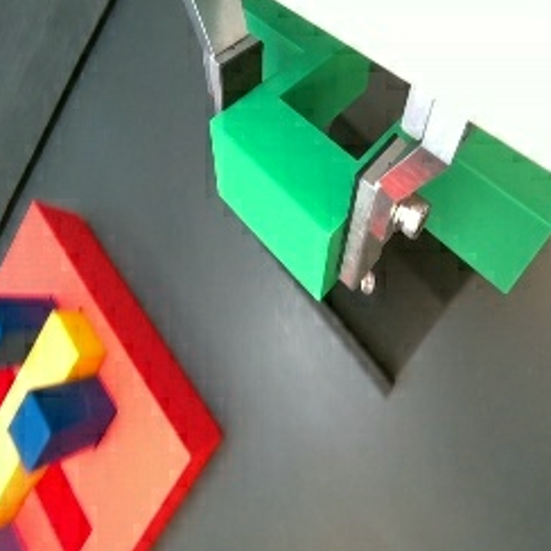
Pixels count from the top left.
I wonder if pixel 434,28 is further away from the camera than pixel 127,348.
No.
Estimate how far from the lens pixel 543,231 is. In centimeters, please.
12.9 centimetres, roughly.
How far back from the lens is pixel 305,312? In centimeters, please.
Around 28.6 centimetres.
Does pixel 55,10 lie farther from the camera than pixel 369,276?
Yes.
Need depth of pixel 515,86 from the camera. In centimeters, please.
About 6.0 centimetres from the camera.
